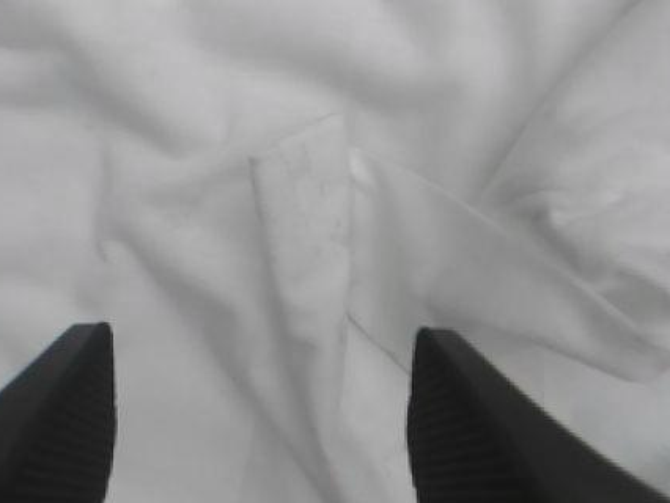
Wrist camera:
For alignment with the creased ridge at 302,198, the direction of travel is right.
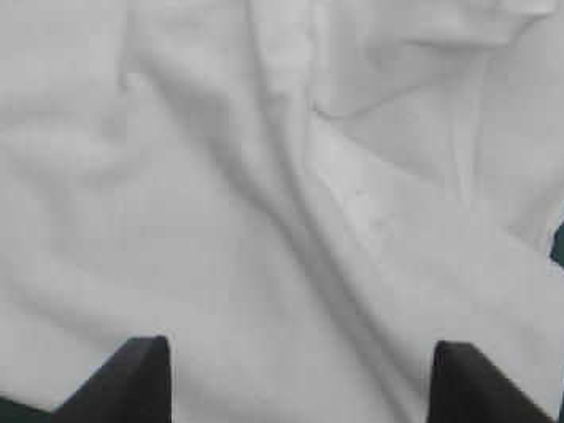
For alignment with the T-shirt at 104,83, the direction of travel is left.
